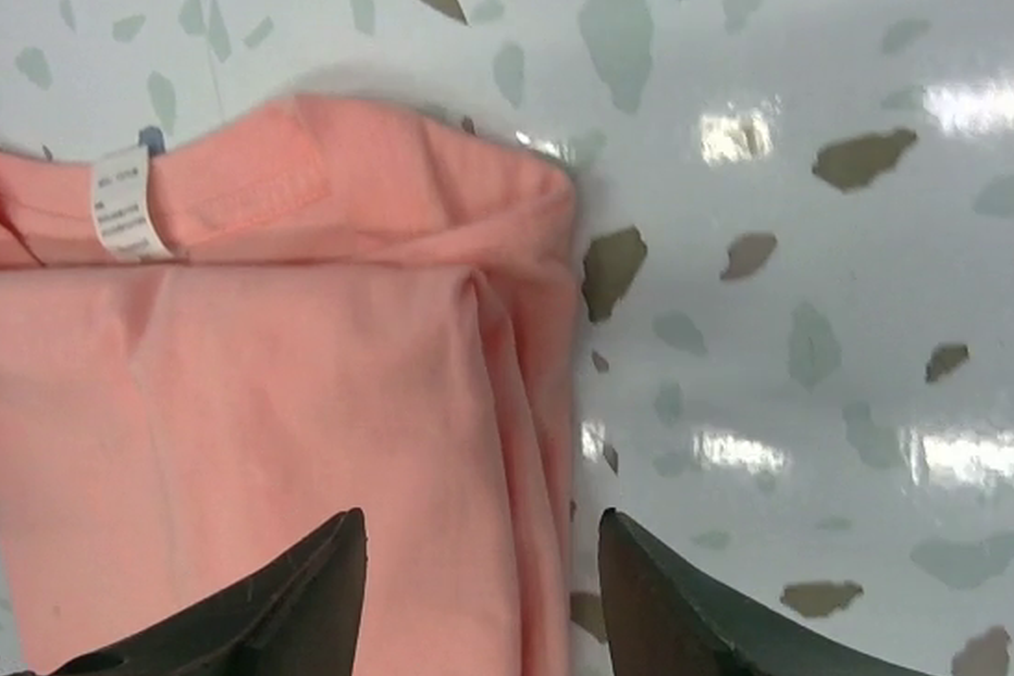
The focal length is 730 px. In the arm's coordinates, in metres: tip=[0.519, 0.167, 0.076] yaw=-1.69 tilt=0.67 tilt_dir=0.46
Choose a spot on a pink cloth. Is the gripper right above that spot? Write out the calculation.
Pink cloth: pixel (350, 341)
Spot straight below the gripper: (559, 447)
Offset right in the image ≈ -0.042 m
Offset up in the image ≈ 0.030 m
Image right, in the arm's axes = (cos(yaw), sin(yaw)) = (cos(-1.69), sin(-1.69)) = (-0.119, -0.993)
Image up, in the arm's axes = (-sin(yaw), cos(yaw)) = (0.993, -0.119)
Move = offset right × image right + offset up × image up = -0.042 × (-0.119, -0.993) + 0.030 × (0.993, -0.119) = (0.035, 0.038) m
Target = tip + move = (0.519, 0.167) + (0.035, 0.038) = (0.554, 0.205) m
Length of the move = √(0.035² + 0.038²) = 0.052 m
Lined up (within 0.02 m)? 0.052 ≥ 0.02, so no
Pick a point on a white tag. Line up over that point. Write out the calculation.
White tag: pixel (124, 226)
Spot straight below the gripper: (559, 447)
Offset right in the image ≈ -0.138 m
Offset up in the image ≈ 0.054 m
Image right, in the arm's axes = (cos(yaw), sin(yaw)) = (cos(-1.69), sin(-1.69)) = (-0.119, -0.993)
Image up, in the arm's axes = (-sin(yaw), cos(yaw)) = (0.993, -0.119)
Move = offset right × image right + offset up × image up = -0.138 × (-0.119, -0.993) + 0.054 × (0.993, -0.119) = (0.070, 0.131) m
Target = tip + move = (0.519, 0.167) + (0.070, 0.131) = (0.589, 0.298) m
Length of the move = √(0.070² + 0.131²) = 0.149 m
Lined up before the move (within 0.02 m)? 0.149 ≥ 0.02, so no
